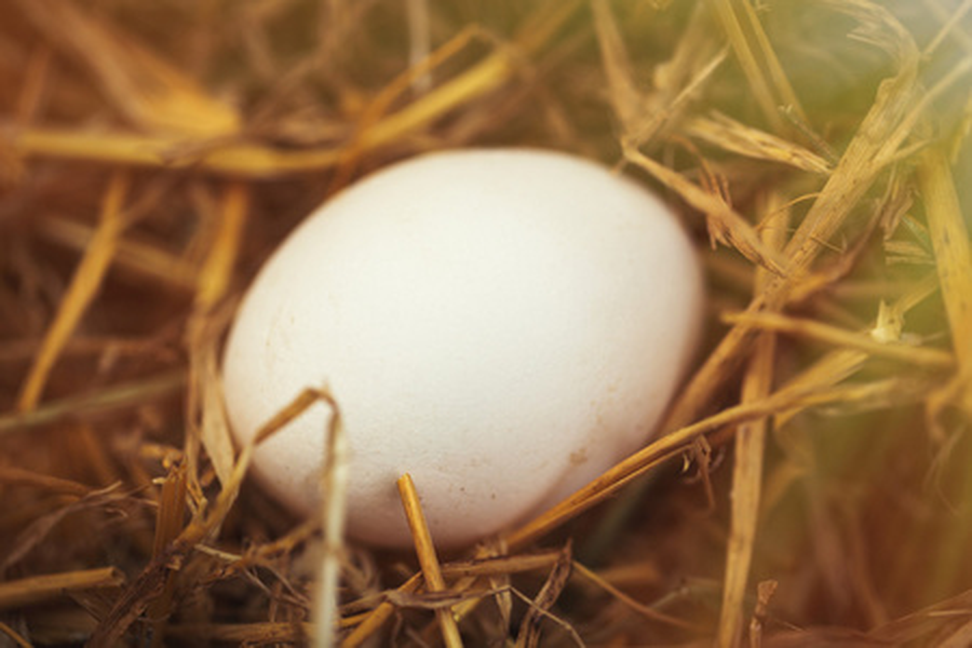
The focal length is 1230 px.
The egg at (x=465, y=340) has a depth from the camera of fourteen centimetres.
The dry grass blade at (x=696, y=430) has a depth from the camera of thirteen centimetres.
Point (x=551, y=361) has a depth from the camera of fourteen centimetres.
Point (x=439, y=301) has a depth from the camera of fourteen centimetres.
